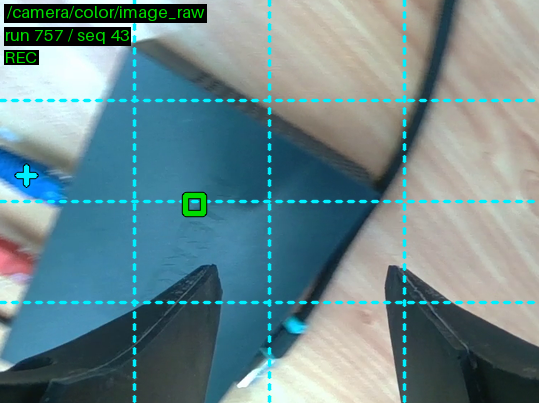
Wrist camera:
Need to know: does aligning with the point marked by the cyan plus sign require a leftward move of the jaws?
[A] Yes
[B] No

A

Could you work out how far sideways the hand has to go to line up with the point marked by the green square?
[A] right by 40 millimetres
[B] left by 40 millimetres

B

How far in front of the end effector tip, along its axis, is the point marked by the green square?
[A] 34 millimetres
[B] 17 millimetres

A

